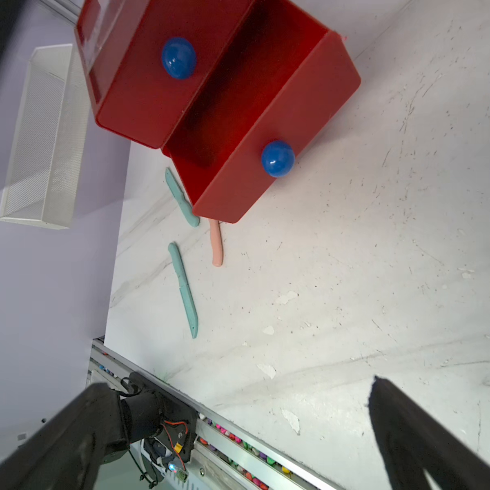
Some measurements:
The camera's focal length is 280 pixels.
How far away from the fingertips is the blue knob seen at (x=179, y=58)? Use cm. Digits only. 25.1
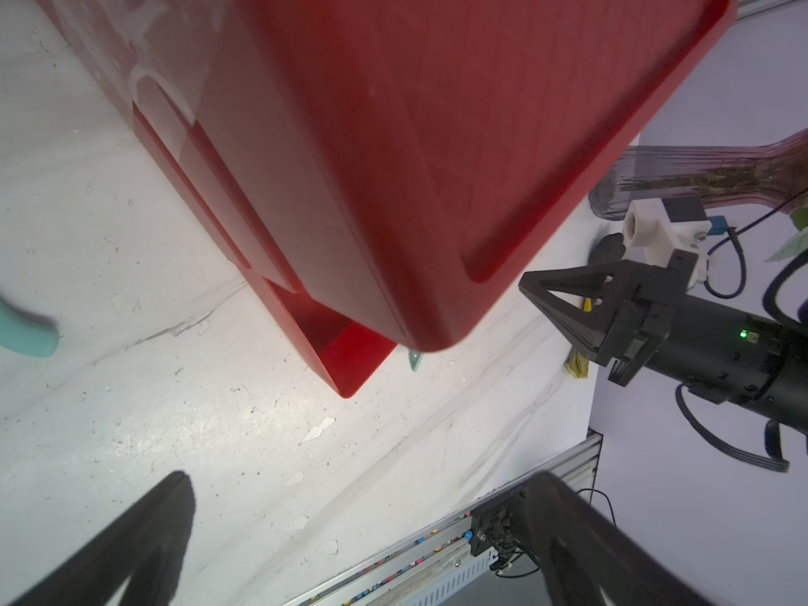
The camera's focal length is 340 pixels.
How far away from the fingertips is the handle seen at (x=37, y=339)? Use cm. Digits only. 22.2
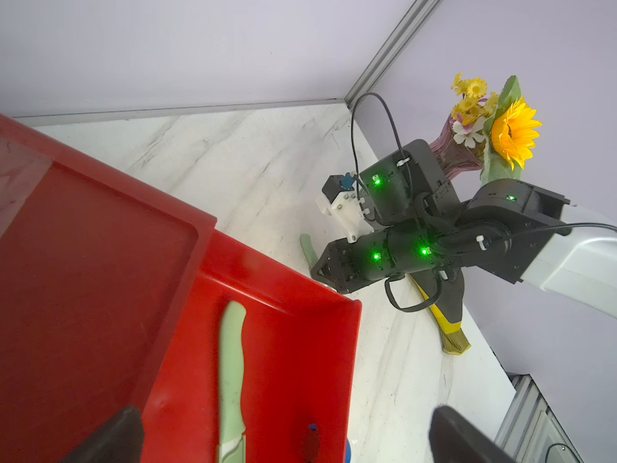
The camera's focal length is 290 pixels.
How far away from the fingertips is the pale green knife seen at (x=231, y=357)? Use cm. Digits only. 12.7
